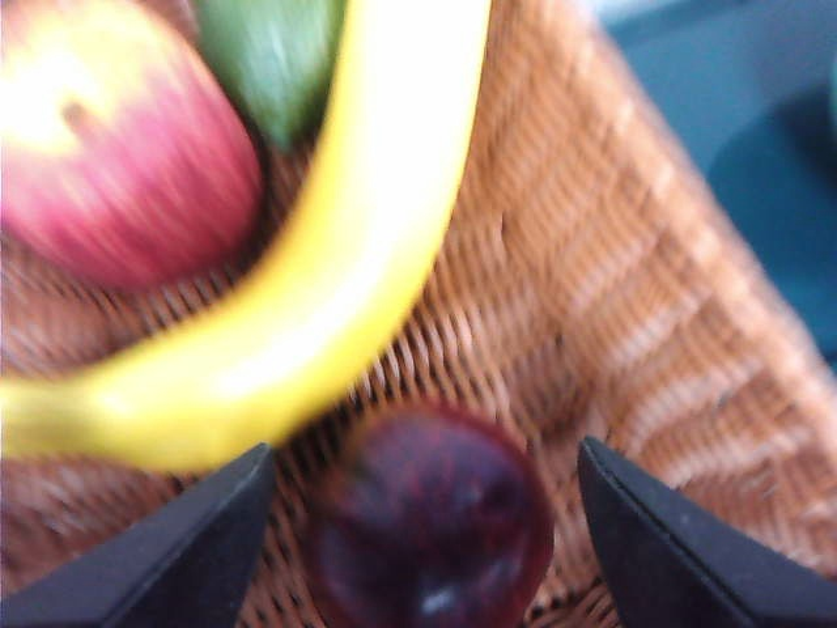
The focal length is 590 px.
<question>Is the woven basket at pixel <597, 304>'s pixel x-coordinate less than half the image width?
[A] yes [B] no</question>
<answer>B</answer>
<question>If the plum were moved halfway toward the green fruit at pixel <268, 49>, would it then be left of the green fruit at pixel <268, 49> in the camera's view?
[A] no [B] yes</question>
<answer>A</answer>
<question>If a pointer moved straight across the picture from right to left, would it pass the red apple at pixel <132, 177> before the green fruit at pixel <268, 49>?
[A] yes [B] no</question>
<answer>B</answer>
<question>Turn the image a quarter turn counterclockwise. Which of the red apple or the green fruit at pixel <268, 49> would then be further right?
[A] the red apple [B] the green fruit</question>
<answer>A</answer>
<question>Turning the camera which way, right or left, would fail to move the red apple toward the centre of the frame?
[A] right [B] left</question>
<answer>A</answer>
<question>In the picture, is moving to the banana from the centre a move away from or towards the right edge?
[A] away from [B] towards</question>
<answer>A</answer>
